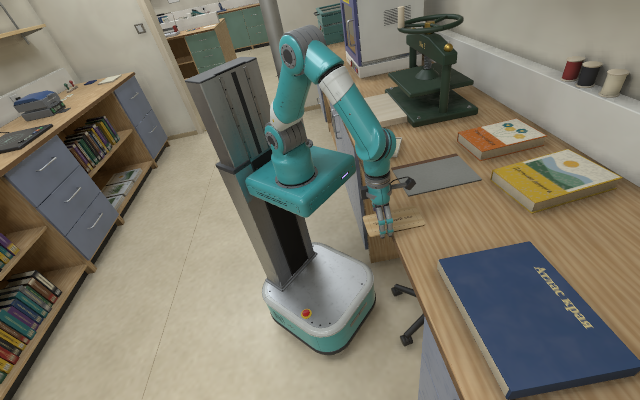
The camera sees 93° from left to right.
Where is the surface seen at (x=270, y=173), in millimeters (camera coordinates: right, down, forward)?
(-175, -93, 1068)

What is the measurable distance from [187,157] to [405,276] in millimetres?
2677

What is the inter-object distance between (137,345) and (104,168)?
2.28m

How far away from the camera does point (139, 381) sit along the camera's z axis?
1.47 m

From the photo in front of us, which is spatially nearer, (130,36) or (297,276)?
(297,276)

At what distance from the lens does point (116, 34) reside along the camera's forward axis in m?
3.05

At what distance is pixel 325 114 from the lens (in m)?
3.10

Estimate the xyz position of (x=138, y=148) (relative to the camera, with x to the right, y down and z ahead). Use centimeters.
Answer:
(-184.3, -52.3, 307.5)

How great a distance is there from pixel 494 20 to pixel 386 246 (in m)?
1.15

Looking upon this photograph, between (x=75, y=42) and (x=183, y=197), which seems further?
(x=75, y=42)

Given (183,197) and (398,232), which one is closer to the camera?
(398,232)

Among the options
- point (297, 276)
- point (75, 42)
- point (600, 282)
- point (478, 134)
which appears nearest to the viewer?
point (600, 282)

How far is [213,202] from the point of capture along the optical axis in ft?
8.38

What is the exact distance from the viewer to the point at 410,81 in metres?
1.25

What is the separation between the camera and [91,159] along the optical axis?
2.38 meters

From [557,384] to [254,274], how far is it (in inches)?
63.82

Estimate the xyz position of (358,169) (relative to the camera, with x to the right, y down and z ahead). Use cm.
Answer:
(17.8, -14.1, 139.8)

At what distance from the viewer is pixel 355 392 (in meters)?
1.28

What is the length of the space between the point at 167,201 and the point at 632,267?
2878 millimetres

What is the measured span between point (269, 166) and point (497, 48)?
1055 millimetres

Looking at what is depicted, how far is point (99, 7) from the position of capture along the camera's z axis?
2.90m

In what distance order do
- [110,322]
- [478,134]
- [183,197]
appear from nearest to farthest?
[478,134], [110,322], [183,197]

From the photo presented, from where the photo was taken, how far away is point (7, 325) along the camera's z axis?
5.114 feet
